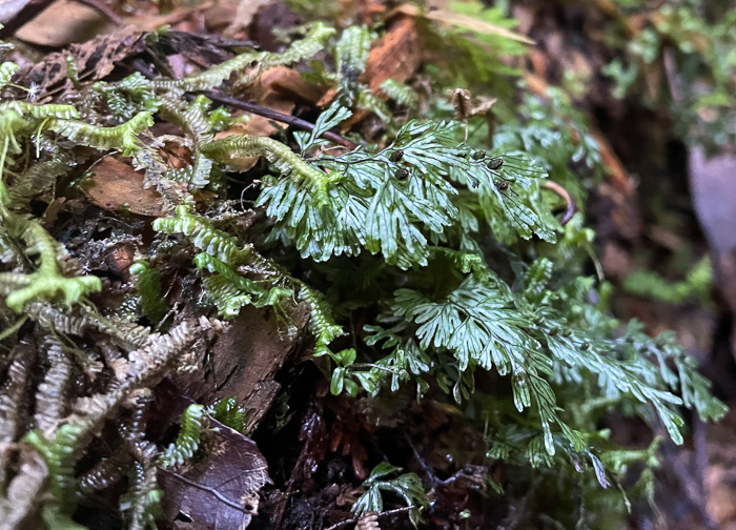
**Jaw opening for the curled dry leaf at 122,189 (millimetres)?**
8 mm.

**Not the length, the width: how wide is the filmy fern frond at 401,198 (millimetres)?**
20 mm.

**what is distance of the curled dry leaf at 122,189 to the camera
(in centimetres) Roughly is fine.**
11 cm.

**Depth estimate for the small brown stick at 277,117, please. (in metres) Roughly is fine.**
0.12 m.

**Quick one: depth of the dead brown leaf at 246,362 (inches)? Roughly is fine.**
4 in.

